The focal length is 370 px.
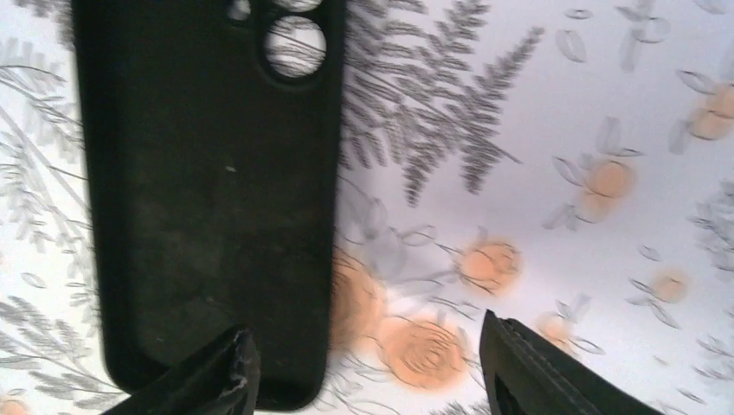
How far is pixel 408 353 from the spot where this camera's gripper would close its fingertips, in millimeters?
41

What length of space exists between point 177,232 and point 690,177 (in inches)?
6.33

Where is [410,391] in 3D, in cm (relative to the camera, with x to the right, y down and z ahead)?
(1.5, 6.6, 13.5)

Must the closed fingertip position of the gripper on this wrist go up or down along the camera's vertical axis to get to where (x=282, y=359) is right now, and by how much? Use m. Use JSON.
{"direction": "down", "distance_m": 0.018}

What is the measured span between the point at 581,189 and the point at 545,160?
15mm

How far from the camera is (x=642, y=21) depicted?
101 mm

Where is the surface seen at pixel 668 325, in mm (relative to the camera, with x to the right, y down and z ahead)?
(99, 38, 122)

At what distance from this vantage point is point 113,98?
0.372 feet

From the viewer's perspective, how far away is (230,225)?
0.121 metres

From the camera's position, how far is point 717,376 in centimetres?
12.5

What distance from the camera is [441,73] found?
0.108 meters

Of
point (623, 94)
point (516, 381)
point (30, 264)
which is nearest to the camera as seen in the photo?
point (516, 381)

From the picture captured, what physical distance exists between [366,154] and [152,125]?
0.067 meters

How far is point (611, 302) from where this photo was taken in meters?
0.121

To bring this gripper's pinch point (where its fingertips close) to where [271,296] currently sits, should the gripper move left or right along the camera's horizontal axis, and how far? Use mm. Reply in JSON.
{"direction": "left", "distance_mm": 35}

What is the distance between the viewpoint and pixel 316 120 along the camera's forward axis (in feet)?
0.364

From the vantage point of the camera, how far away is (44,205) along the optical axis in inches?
4.99

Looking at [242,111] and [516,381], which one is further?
[242,111]

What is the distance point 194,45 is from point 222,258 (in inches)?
2.62

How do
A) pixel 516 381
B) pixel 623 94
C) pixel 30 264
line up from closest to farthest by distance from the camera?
1. pixel 516 381
2. pixel 623 94
3. pixel 30 264

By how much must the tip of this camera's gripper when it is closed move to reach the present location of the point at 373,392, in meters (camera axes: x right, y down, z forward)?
(0.000, 0.033, 0.041)

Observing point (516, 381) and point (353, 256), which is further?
point (353, 256)

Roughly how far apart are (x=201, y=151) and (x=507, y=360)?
10.4 cm

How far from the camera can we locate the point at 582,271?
0.391 feet

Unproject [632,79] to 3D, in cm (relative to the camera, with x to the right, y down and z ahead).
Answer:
(7.5, -3.7, 10.4)

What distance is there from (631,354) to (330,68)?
0.448 ft
